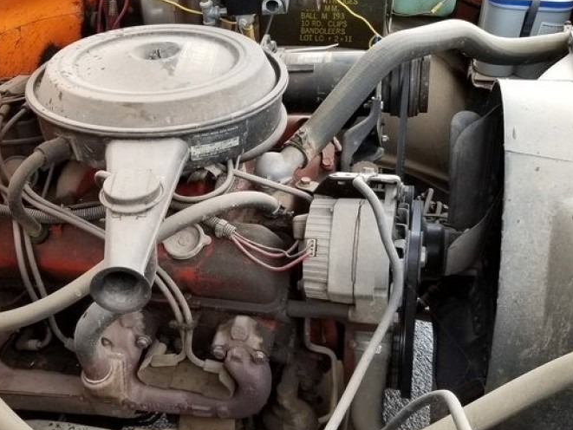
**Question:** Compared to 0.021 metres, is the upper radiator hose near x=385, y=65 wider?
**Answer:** yes

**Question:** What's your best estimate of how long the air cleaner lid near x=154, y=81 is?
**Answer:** approx. 0.34 metres

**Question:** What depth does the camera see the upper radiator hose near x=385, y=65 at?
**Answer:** approx. 1.39 metres

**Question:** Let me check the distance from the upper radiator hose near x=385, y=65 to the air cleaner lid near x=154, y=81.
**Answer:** approx. 0.37 metres

